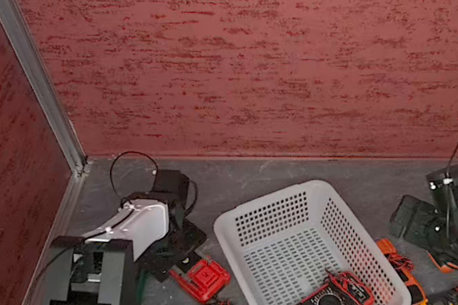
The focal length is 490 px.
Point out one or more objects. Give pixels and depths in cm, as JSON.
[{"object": "large red black multimeter", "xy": [343, 297], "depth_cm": 93.7}, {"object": "white plastic perforated basket", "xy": [317, 239], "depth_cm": 107.2}, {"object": "orange clamp meter", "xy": [403, 265], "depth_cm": 98.3}]
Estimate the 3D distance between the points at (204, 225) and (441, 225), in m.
0.48
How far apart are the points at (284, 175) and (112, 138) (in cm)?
43.7
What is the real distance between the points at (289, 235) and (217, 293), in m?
0.21
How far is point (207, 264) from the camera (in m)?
0.98
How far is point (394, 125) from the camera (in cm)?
119.0
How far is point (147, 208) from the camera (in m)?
0.72
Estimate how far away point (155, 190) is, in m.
0.85
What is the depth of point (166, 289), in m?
1.00
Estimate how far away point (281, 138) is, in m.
1.24
